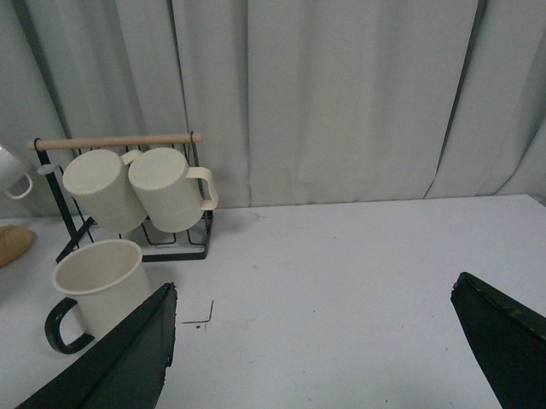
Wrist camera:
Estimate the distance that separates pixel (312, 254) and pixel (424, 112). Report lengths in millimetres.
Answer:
It comes to 288 mm.
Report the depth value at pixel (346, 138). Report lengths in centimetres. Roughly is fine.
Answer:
I'd say 56 cm.
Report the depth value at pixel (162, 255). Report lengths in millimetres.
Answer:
It's roughly 514 mm from the lens.
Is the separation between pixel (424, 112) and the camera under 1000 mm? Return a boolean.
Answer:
true
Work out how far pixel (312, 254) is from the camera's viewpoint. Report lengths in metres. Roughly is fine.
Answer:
0.53 m from the camera.
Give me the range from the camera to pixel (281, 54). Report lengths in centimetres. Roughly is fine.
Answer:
It's about 48 cm away.
